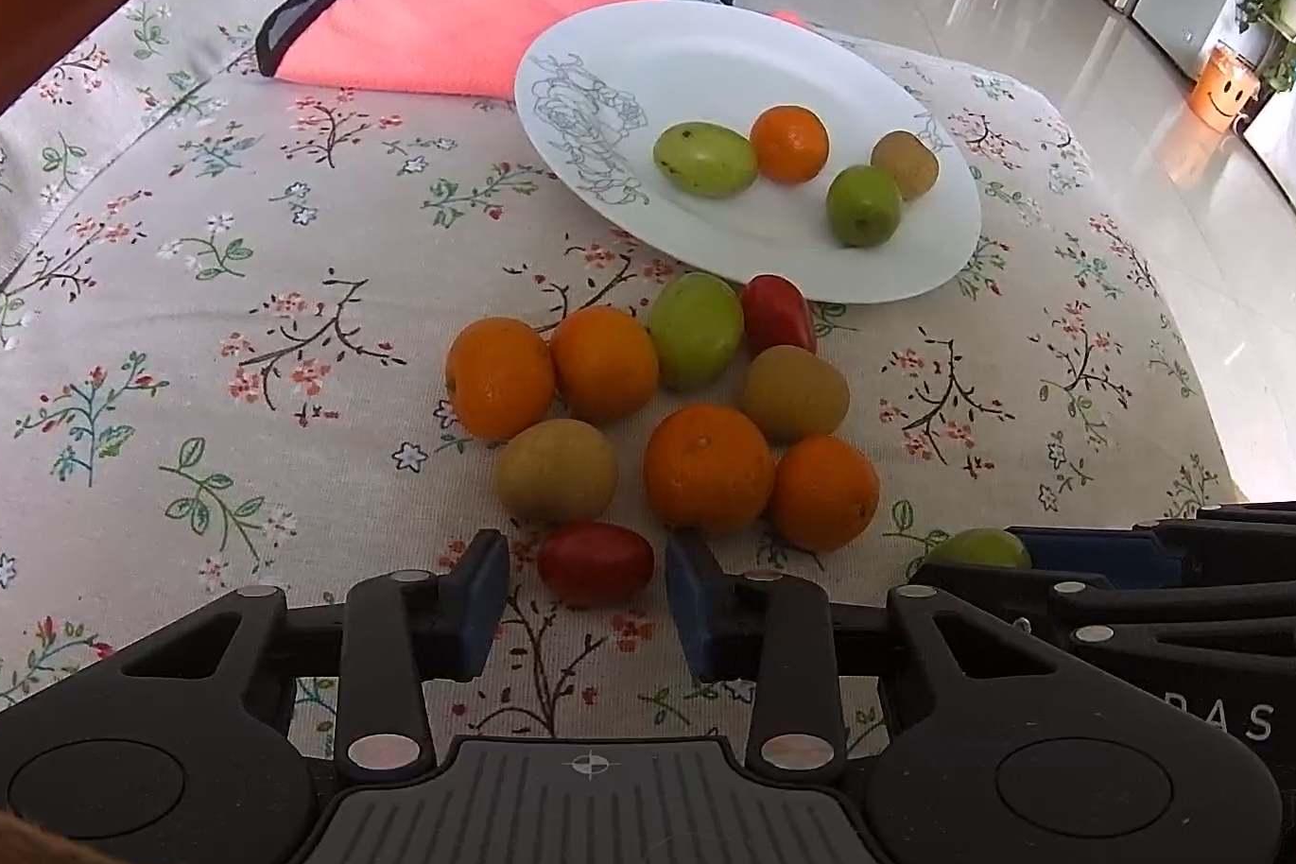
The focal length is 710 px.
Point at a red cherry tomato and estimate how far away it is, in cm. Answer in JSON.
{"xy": [589, 561], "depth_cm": 15.6}
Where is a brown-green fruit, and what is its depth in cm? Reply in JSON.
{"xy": [899, 151], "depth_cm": 25.8}
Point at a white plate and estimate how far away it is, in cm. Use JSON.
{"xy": [610, 75], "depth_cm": 28.9}
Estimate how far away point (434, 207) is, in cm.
24.2
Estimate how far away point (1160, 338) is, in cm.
26.4
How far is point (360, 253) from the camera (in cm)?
22.4
